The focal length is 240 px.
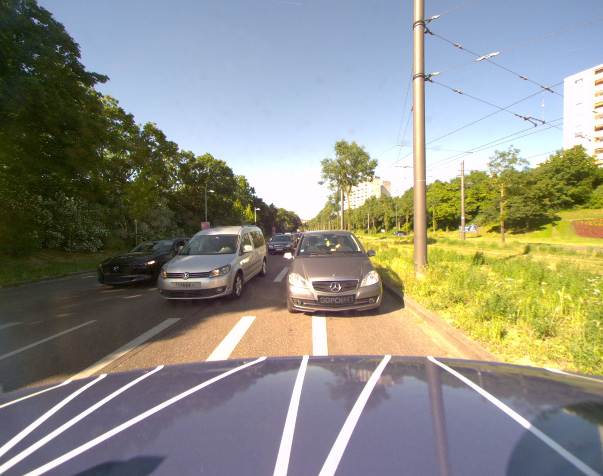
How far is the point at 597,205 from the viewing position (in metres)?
33.2

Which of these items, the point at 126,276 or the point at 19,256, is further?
the point at 19,256

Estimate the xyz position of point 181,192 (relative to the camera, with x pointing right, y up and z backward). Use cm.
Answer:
(-1619, 615, -3306)

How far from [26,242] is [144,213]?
10.1 metres

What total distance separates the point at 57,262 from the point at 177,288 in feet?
43.0

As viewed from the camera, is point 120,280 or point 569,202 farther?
point 569,202

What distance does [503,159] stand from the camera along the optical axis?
18637 mm

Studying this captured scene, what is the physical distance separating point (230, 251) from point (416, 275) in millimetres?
5205

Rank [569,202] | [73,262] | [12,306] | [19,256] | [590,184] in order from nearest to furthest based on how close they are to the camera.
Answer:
[12,306], [19,256], [73,262], [590,184], [569,202]

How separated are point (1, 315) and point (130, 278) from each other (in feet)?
8.13

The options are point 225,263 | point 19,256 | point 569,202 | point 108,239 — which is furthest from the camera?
point 569,202

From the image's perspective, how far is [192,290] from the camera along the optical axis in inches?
199

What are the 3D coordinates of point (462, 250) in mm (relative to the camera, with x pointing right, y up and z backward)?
(11292, -870, -16713)

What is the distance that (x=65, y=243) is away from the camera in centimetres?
1463

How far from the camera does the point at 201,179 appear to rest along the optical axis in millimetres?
28417

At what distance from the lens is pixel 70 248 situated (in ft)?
47.1

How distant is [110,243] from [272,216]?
4588 cm

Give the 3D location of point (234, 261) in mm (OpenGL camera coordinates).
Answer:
(-1631, -570, -6004)

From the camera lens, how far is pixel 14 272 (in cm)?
1070

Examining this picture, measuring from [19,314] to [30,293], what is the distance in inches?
120

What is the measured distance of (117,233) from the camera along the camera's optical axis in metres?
19.6

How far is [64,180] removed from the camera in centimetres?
1386

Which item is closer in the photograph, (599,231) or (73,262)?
(73,262)
